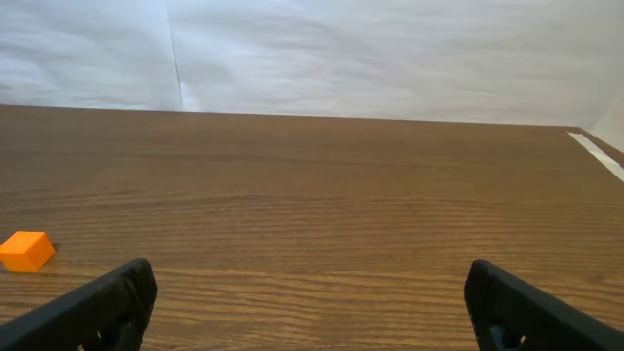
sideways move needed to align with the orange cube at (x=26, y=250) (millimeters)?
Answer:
263 millimeters left
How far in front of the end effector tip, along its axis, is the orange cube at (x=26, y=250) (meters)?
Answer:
about 0.116 meters
